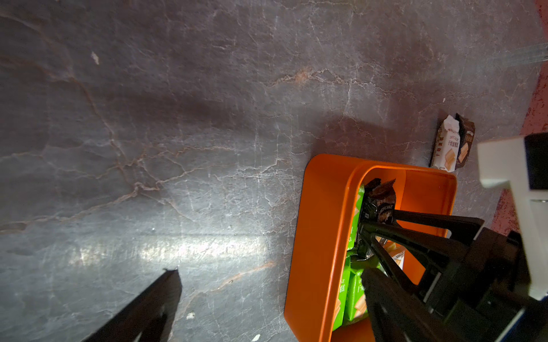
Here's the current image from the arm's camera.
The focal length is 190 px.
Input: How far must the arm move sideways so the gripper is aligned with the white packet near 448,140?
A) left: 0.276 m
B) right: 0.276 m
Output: B
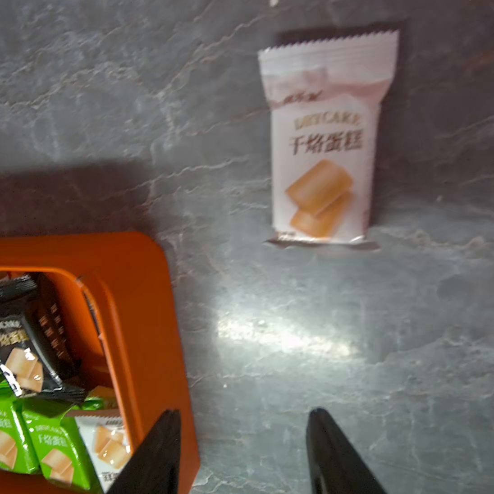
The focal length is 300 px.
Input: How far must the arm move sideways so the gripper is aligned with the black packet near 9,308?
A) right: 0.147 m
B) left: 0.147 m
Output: B
